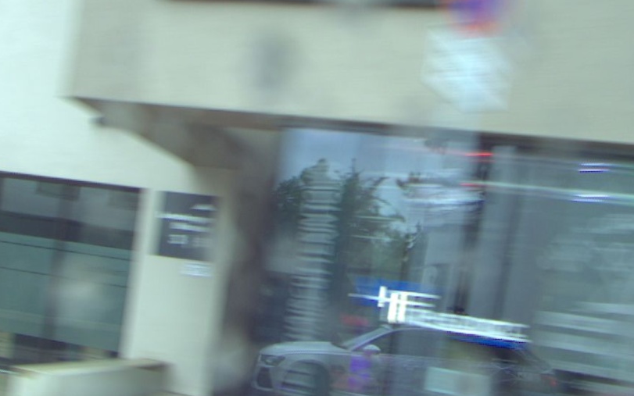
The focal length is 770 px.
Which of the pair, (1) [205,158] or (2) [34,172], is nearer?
(1) [205,158]

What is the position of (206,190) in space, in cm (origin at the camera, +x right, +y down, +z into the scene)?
(-140, -8, 976)

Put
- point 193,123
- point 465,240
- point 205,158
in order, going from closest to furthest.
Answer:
point 465,240 → point 193,123 → point 205,158

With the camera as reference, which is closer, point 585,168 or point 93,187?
point 585,168

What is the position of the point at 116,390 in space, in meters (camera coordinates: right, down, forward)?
(-2.17, 2.00, 8.07)

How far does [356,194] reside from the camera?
257 inches

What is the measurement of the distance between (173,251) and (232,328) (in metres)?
1.29

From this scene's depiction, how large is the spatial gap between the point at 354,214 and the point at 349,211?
0.18 feet

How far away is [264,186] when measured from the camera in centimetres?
1091

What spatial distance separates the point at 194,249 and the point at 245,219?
0.89 meters

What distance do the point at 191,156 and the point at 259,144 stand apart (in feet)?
2.97

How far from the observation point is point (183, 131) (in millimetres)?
7930

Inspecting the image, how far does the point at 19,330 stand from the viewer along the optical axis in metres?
10.1

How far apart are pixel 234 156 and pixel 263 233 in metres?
1.88

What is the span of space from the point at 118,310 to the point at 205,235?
5.02 ft

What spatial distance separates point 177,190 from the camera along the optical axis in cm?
984

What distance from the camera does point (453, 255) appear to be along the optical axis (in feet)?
20.0

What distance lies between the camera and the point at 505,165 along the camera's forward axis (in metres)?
6.13

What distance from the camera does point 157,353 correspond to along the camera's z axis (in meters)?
9.56

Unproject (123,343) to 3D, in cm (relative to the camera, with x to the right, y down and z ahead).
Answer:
(-251, 180, 971)

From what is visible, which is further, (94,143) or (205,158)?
(94,143)

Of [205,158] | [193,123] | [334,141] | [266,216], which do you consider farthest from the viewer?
[266,216]

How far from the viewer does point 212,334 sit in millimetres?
9465
